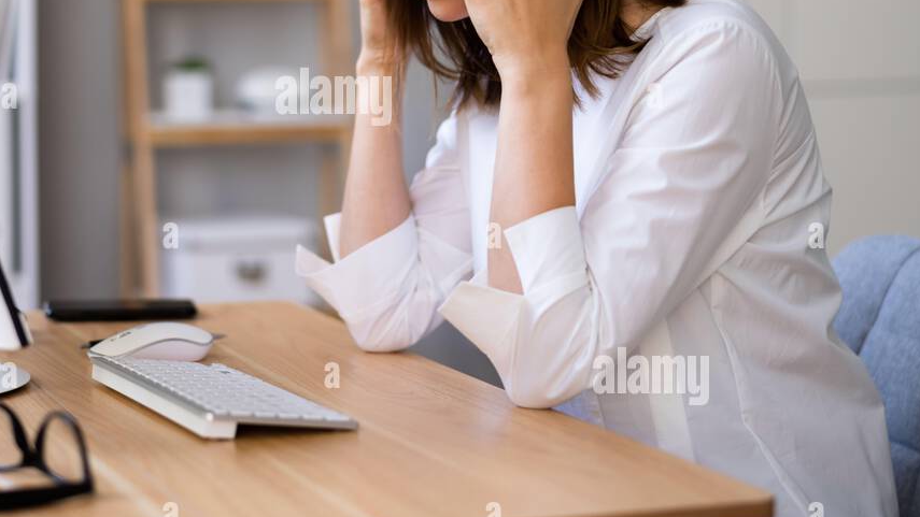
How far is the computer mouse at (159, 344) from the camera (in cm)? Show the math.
Edge pixels: (90, 342), (213, 347)
Real size across the line of sight ≈ 12.0 cm
Size in the image = √((213 - 90)² + (347 - 342)²) = 123 px
Focal length ≈ 1400 px
Depth = focal length · real size / size in the image = 1400 · 12.0 / 123 = 136.6 cm
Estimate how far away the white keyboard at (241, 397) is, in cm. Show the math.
Edge pixels: (92, 357), (357, 425)
Real size across the line of sight ≈ 22.2 cm
Size in the image = √((357 - 92)² + (425 - 357)²) = 274 px
Depth = focal length · real size / size in the image = 1400 · 22.2 / 274 = 113.4 cm
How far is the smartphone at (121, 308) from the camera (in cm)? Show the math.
Edge pixels: (44, 311), (198, 309)
Real size across the line of sight ≈ 18.3 cm
Size in the image = √((198 - 44)² + (311 - 309)²) = 154 px
Depth = focal length · real size / size in the image = 1400 · 18.3 / 154 = 166.4 cm
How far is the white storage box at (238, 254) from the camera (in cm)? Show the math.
Edge pixels: (160, 250), (315, 249)
Real size across the line of sight ≈ 34.7 cm
Size in the image = √((315 - 160)² + (250 - 249)²) = 155 px
Depth = focal length · real size / size in the image = 1400 · 34.7 / 155 = 313.4 cm
